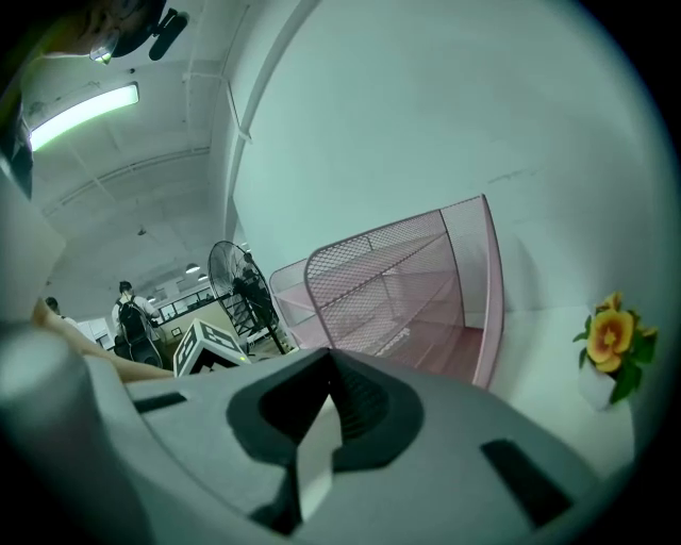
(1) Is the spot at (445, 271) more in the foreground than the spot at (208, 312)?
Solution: Yes.
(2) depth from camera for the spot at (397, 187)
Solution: About 38.3 cm.
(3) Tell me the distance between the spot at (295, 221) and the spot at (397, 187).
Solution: About 58.5 cm.
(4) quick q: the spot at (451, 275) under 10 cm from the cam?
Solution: No.
